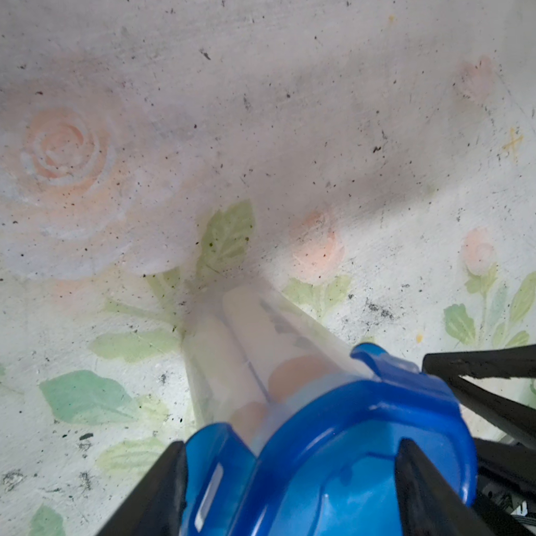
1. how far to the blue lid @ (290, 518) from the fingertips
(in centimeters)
Looks like 1.2 centimeters.
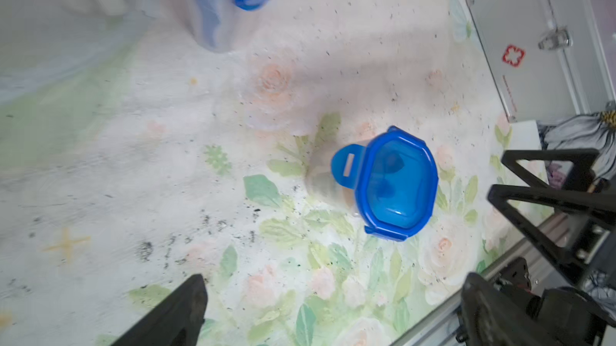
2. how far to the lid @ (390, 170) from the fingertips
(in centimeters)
Looks like 13.7 centimeters.
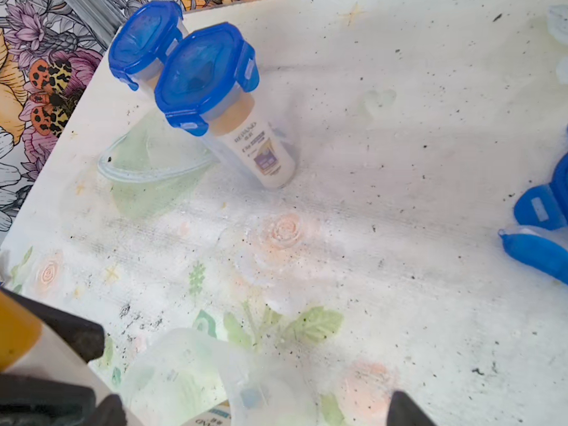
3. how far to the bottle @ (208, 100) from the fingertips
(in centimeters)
Looks like 21.2 centimeters.
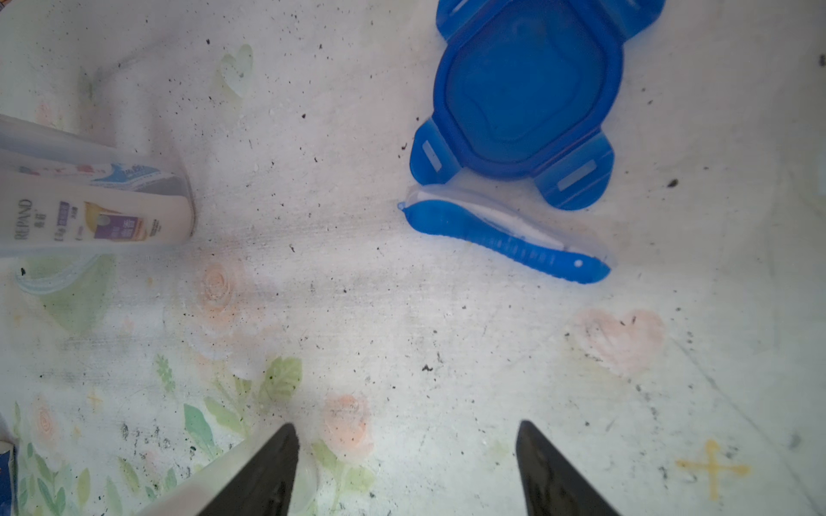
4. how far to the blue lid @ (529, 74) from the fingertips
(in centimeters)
Looks like 16.3 centimeters.
